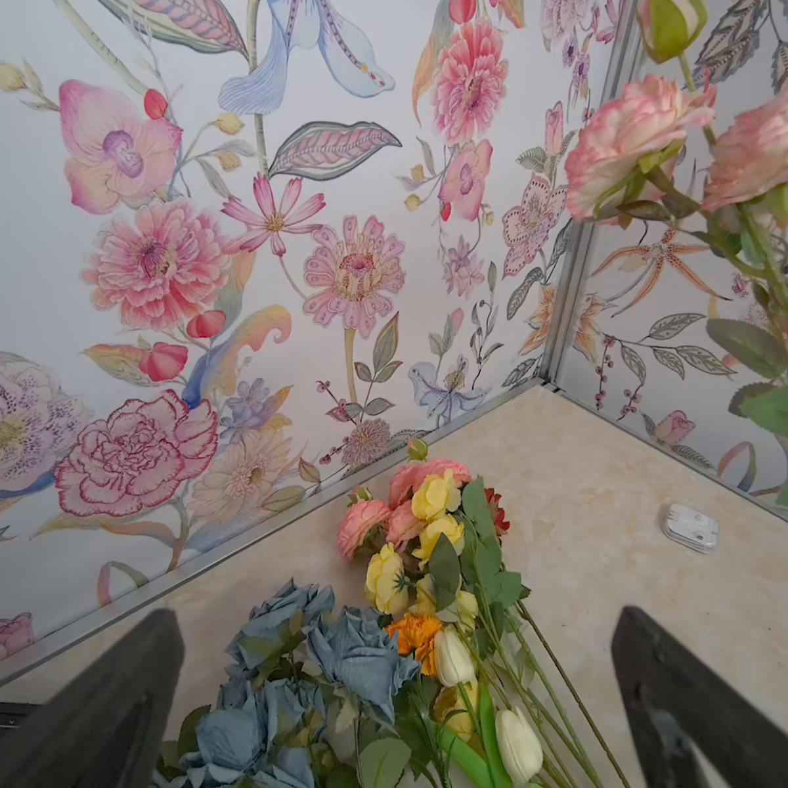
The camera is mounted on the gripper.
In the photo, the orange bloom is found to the right of the gripper.
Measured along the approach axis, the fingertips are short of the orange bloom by 20.2 centimeters.
